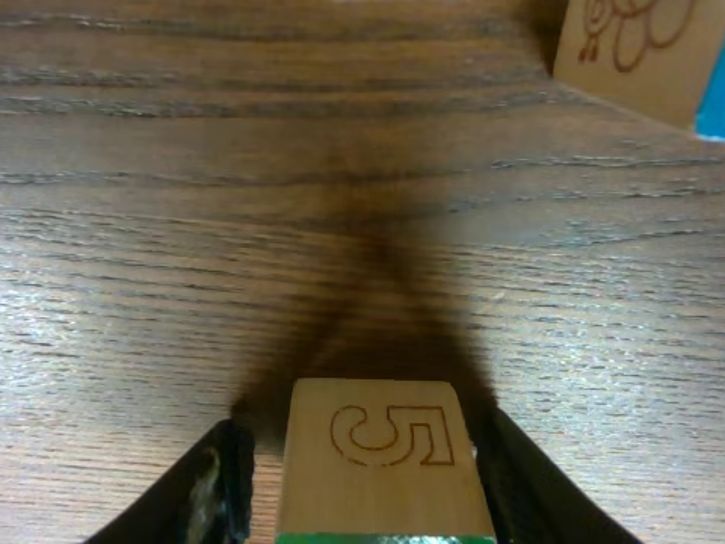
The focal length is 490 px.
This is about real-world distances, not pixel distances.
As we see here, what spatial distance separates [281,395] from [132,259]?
0.124ft

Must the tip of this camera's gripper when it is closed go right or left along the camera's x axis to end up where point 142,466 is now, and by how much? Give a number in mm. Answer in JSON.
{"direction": "left", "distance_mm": 44}

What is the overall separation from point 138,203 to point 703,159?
8.7 centimetres

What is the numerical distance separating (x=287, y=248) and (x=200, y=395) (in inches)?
1.46

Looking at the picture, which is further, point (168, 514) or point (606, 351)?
point (606, 351)

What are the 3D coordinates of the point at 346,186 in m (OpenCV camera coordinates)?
(-0.002, -0.013, 0.076)

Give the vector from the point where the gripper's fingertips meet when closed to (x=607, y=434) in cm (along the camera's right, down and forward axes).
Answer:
(5.5, 0.0, 0.7)

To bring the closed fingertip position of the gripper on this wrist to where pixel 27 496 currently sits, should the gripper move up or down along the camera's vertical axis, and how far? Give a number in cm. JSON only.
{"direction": "down", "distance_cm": 1.7}

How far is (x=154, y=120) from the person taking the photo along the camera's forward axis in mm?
70

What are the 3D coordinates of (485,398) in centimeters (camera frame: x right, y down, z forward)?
(2.4, 2.5, 9.7)

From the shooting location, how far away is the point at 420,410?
0.281 feet

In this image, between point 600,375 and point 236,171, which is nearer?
point 236,171

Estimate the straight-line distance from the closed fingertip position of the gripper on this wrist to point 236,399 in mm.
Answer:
23

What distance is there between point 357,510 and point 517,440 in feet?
0.092

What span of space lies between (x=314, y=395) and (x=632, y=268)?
0.059 m

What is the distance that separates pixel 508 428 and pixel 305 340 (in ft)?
0.124

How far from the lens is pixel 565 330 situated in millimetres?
89

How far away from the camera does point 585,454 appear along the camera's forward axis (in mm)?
105

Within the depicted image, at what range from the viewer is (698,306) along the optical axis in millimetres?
88

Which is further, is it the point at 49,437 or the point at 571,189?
the point at 49,437

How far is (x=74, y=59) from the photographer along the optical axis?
6.6 cm

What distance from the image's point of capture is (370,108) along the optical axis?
0.070 m

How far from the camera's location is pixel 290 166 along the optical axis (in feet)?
0.243

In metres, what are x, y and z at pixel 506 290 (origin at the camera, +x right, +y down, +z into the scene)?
(0.025, 0.003, 0.085)

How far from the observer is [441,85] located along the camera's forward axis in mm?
69
